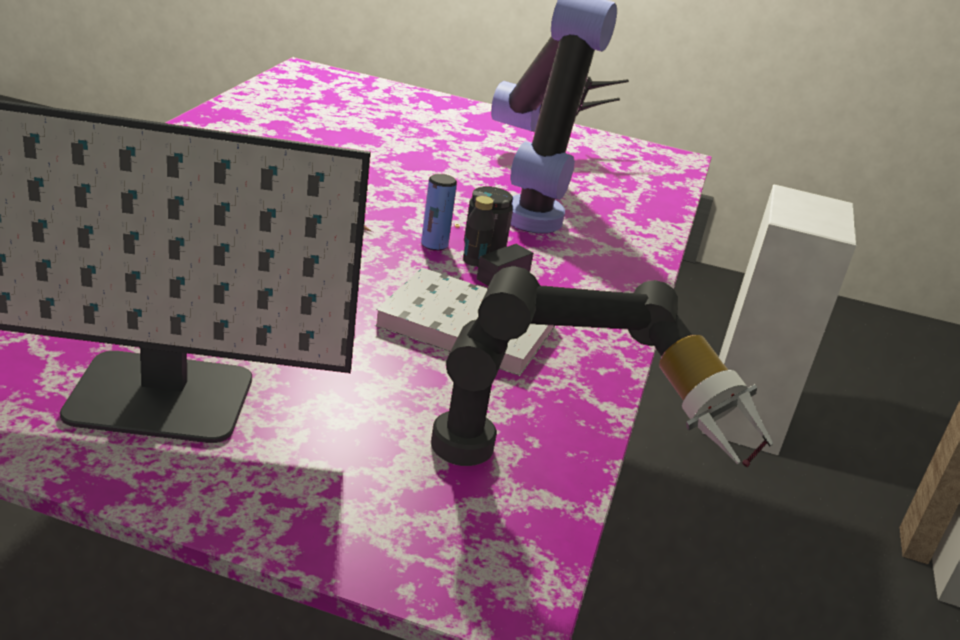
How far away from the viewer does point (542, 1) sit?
149.47 inches

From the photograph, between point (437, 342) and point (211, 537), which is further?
point (437, 342)

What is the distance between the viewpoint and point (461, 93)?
4051 millimetres

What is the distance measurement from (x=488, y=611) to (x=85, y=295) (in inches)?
25.10

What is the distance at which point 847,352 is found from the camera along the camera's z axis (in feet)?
11.96

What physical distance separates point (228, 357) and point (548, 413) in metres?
0.46

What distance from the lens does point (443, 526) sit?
119.6 cm

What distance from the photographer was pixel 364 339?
1.53m

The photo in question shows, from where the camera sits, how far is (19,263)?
122.7 centimetres

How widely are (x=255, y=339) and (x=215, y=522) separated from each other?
24.8 centimetres

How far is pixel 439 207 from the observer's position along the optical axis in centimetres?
177.1

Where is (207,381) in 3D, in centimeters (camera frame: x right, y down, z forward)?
(-37.5, 8.5, 136.2)

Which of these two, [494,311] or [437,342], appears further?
[437,342]

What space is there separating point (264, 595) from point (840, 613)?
4.657 ft

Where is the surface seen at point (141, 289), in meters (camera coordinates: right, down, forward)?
(-0.425, -0.038, 1.244)

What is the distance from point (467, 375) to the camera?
123.2 cm

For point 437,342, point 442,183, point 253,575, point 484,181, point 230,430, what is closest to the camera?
point 253,575

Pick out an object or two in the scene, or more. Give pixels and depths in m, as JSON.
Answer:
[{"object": "can", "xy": [438, 211], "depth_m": 1.775}, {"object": "box", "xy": [503, 260], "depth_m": 1.720}]
